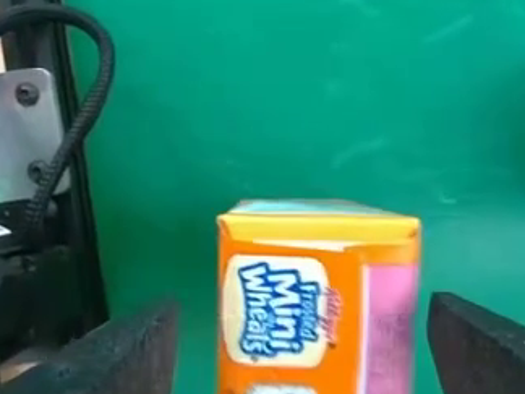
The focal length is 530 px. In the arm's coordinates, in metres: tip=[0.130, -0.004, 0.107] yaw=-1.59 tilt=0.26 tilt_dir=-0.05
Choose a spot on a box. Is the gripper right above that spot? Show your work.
Box: pixel (320, 256)
Spot straight below the gripper: (306, 313)
Error right in the image ≈ 0.002 m
Error up in the image ≈ 0.014 m
Image right, in the arm's axes = (cos(yaw), sin(yaw)) = (cos(-1.59), sin(-1.59)) = (-0.019, -1.000)
Image up, in the arm's axes = (-sin(yaw), cos(yaw)) = (1.000, -0.019)
Move = error right · image right + error up · image up = 0.002 · (-0.019, -1.000) + 0.014 · (1.000, -0.019) = (0.014, -0.002) m
Goal = tip + move = (0.130, -0.004) + (0.014, -0.002) = (0.144, -0.006) m
Distance to move = √(0.014² + (-0.002)²) = 0.014 m
Lined up (within 0.02 m)? 0.014 < 0.02, so yes
